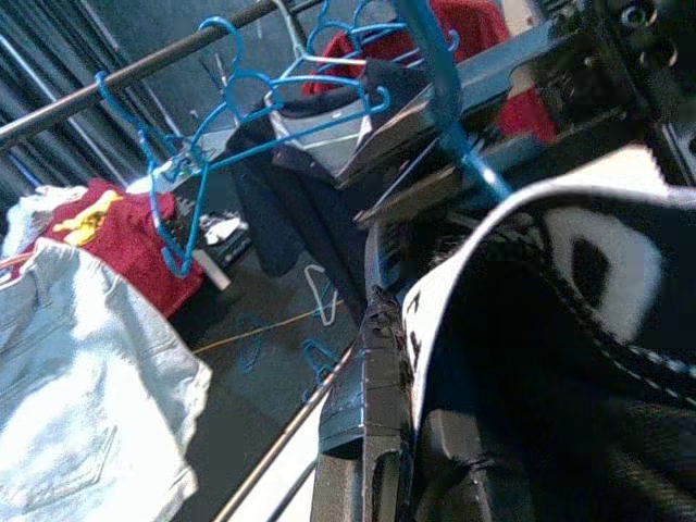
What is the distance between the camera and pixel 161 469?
1.451ft

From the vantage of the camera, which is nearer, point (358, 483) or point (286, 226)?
point (358, 483)

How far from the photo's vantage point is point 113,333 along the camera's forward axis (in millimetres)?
486

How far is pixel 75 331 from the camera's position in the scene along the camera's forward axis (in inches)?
18.13

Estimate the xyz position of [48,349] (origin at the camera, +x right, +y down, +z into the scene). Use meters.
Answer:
(-0.295, 0.088, 0.432)

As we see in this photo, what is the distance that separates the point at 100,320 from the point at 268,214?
0.33m

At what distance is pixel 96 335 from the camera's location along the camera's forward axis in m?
0.47

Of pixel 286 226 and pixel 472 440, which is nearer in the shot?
pixel 472 440

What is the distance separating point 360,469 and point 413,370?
17 millimetres

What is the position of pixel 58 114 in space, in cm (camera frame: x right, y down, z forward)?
(-27.6, -13.8, 41.8)

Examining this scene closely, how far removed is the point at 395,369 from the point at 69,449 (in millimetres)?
459

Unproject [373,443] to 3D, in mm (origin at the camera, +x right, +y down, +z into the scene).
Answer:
(3, 25, 60)

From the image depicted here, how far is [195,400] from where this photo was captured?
23.48 inches

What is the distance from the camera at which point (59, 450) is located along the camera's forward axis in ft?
1.32

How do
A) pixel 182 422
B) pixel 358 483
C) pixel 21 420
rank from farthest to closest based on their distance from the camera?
pixel 182 422 → pixel 21 420 → pixel 358 483

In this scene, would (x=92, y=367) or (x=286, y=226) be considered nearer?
(x=92, y=367)

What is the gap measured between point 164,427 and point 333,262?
0.41 m

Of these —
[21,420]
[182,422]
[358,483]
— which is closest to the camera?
[358,483]

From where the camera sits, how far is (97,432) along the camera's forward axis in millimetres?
430

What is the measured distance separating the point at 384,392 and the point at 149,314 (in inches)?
22.56

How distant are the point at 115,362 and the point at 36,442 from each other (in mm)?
99

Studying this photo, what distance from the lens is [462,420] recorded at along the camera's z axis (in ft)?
0.21

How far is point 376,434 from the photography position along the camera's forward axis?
0.202 ft
